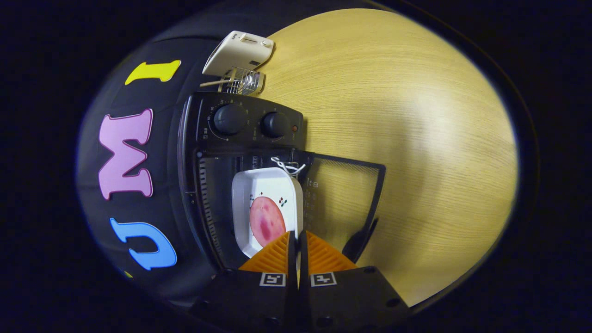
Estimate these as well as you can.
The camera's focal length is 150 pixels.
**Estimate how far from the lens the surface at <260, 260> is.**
Close to 8.5 cm.

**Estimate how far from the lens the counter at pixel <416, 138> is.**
Close to 13.4 cm.

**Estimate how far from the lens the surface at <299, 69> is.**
Close to 25.3 cm.

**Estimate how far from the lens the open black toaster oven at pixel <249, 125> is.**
Close to 16.4 cm.

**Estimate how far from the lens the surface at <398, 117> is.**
Close to 14.7 cm.

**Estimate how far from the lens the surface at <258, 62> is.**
Close to 32.1 cm.

